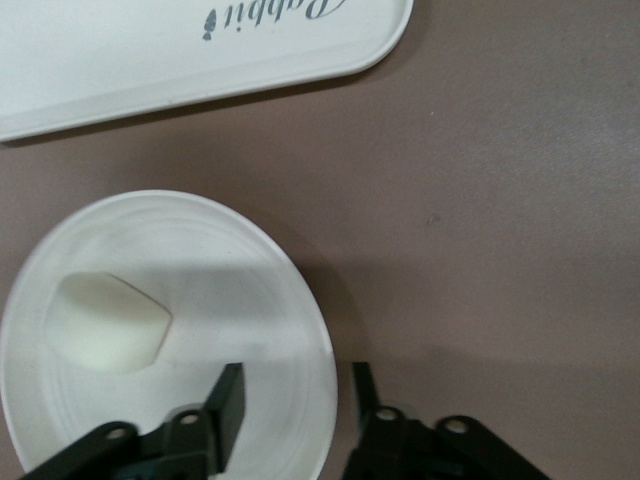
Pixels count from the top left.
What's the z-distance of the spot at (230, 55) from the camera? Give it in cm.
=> That's 20.5 cm.
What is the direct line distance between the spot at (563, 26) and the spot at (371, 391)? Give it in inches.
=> approx 7.1 in
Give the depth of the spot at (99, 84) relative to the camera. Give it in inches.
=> The camera is 8.9 in from the spot at (99, 84).
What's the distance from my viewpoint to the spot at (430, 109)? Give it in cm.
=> Approximately 18.9 cm.
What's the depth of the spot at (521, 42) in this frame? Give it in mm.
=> I'd estimate 178 mm.
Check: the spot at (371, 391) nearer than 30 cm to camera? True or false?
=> true
